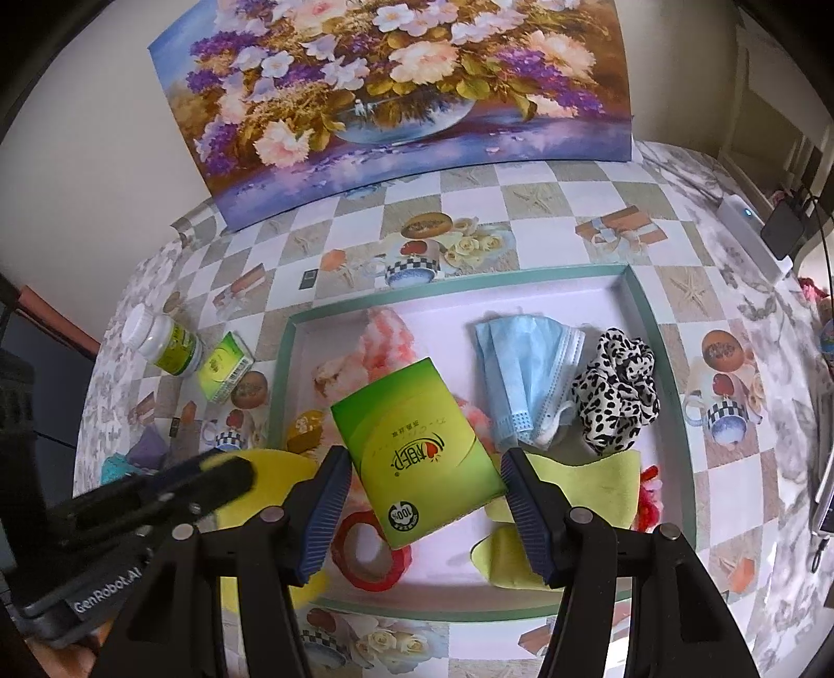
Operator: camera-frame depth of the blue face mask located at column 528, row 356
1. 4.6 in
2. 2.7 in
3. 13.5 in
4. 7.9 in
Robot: 4
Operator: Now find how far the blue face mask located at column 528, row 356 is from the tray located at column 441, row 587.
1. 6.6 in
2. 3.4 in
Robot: 1
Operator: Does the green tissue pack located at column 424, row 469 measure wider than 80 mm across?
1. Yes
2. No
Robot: 2
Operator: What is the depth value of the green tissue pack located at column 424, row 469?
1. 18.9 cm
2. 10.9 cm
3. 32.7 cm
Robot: 2
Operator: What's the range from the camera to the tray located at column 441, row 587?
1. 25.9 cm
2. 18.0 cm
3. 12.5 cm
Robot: 2
